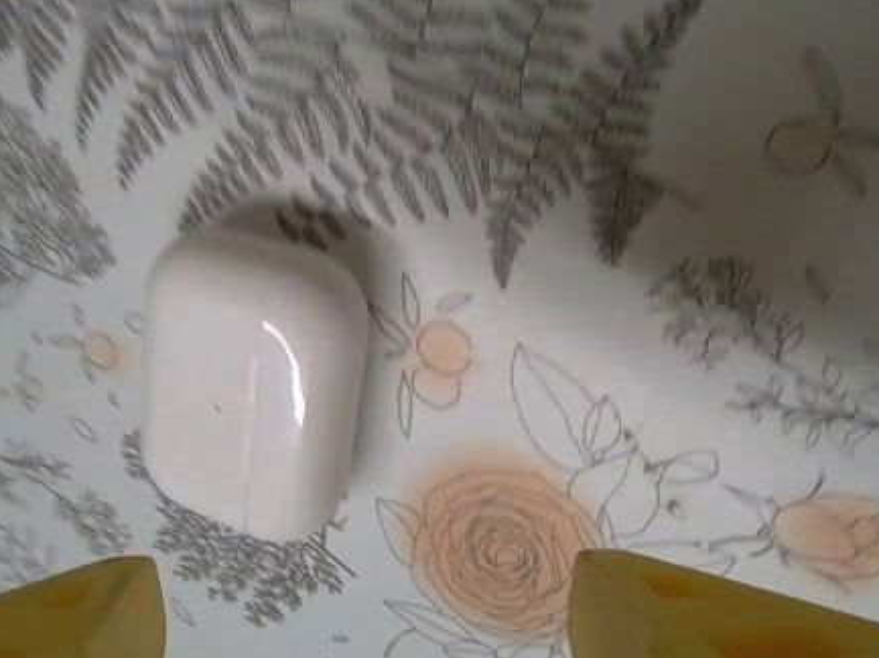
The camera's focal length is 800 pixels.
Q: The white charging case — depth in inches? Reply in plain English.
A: The photo places the white charging case at a depth of 5.7 in.
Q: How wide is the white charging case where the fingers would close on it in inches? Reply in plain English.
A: The white charging case is roughly 1.6 in across.
